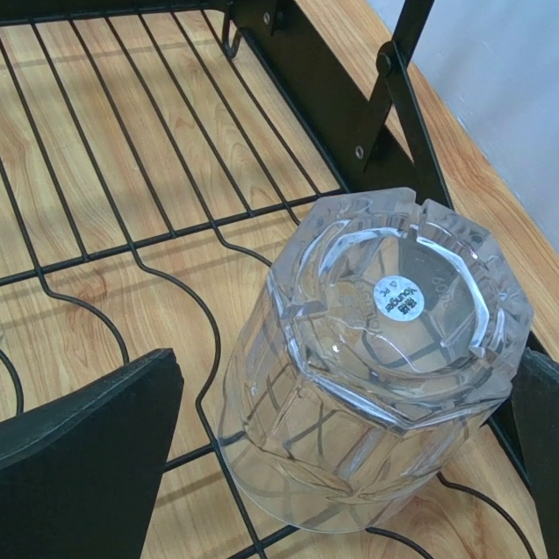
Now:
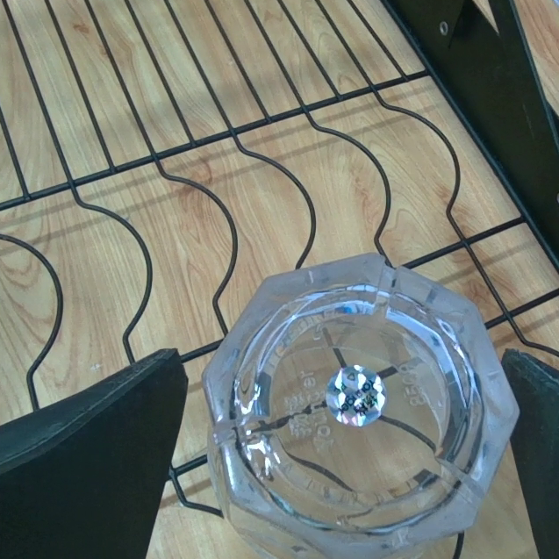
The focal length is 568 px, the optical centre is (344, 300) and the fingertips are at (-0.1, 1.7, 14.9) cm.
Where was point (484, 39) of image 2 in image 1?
[399, 165]
